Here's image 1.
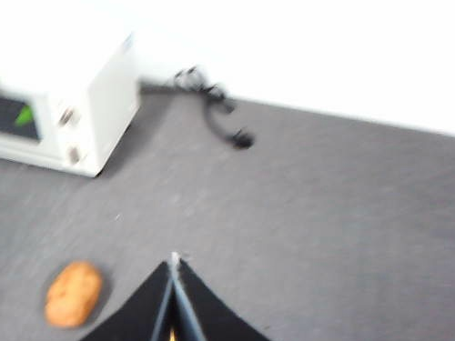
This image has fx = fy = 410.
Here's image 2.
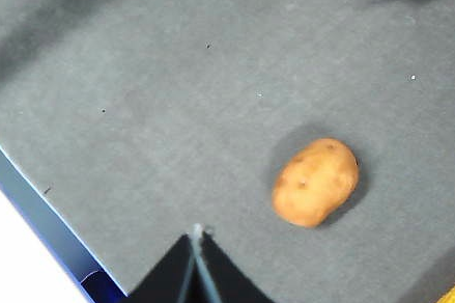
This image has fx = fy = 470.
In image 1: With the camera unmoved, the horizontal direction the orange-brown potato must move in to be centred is right.
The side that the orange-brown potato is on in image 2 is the right.
